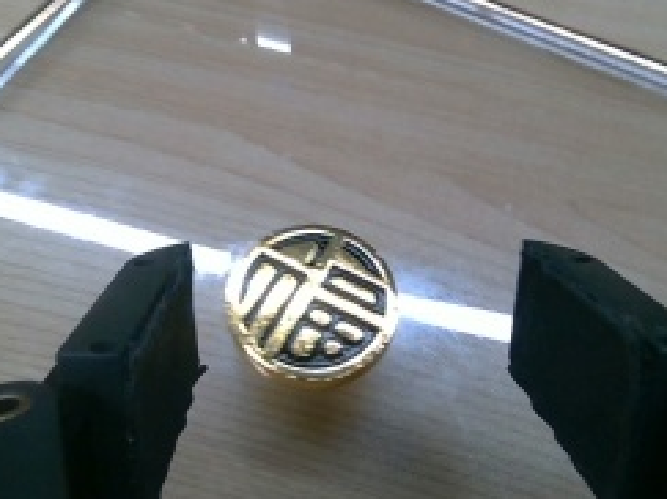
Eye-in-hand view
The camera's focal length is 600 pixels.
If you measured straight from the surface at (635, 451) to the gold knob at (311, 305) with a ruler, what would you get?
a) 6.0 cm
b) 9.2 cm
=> a)
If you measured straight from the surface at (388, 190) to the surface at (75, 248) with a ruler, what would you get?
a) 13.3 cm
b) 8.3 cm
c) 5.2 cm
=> b)
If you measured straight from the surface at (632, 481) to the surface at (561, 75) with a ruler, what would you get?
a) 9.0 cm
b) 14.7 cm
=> b)
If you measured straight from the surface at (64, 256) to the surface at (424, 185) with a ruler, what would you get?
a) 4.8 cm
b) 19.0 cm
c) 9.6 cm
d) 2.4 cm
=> c)
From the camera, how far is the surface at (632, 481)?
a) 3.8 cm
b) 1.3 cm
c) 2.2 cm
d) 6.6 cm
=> d)
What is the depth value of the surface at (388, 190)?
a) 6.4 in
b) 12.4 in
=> a)
